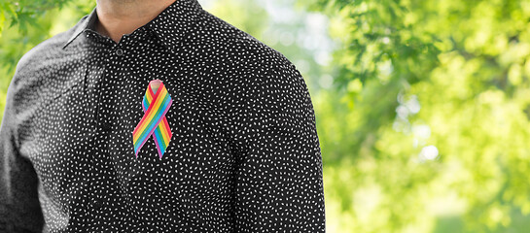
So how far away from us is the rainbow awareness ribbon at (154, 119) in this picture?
1.112 m
